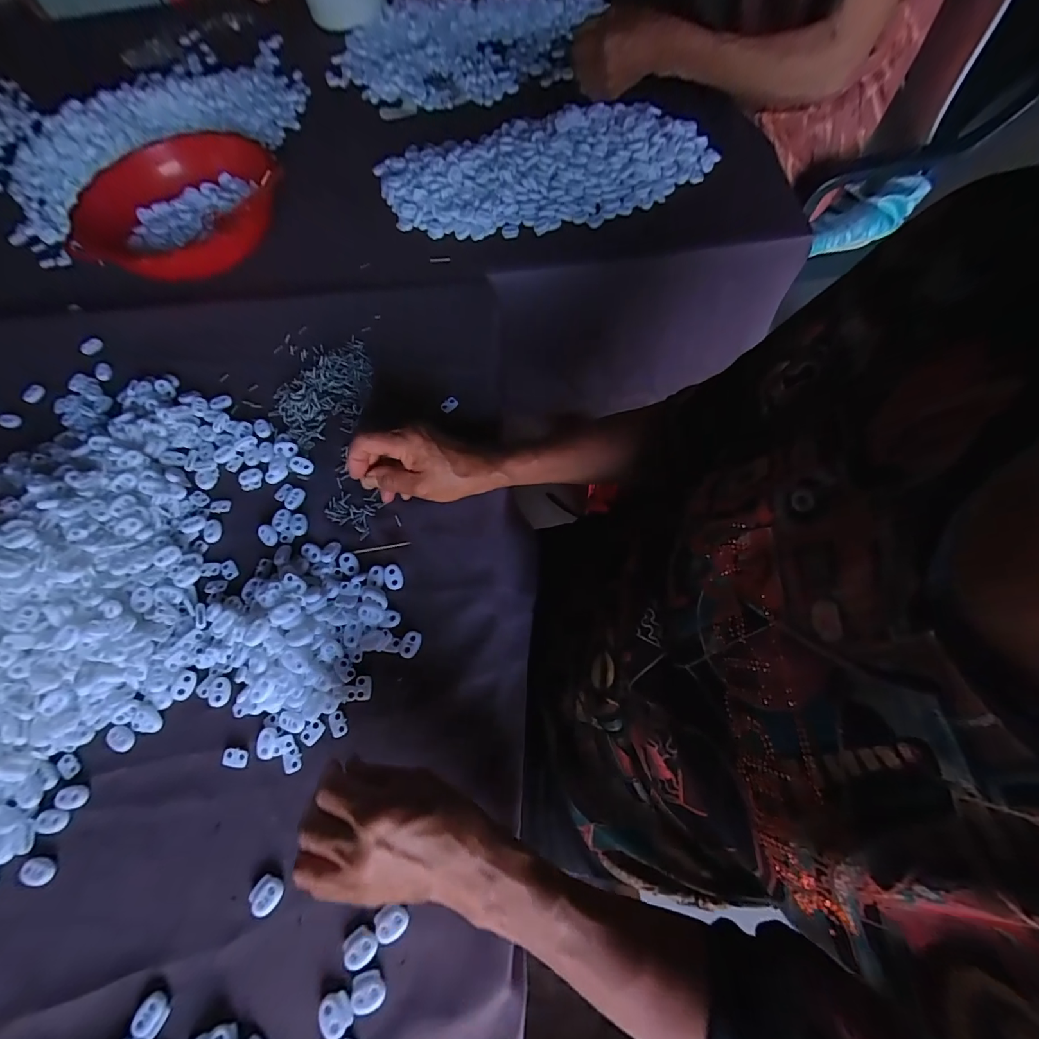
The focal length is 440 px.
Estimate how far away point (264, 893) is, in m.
0.307
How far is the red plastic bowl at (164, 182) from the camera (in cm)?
56.1
